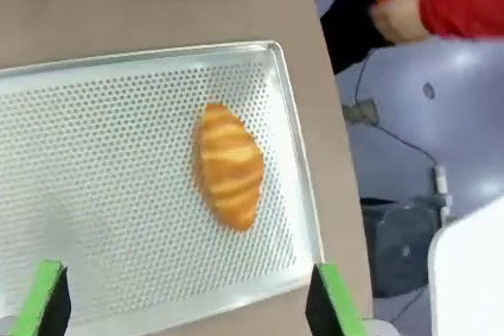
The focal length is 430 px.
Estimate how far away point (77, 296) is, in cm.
43.3
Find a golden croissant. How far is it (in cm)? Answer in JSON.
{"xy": [229, 164], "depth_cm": 45.5}
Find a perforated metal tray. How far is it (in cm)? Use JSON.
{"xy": [68, 190], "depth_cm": 44.5}
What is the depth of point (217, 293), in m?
0.481
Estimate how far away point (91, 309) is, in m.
0.435
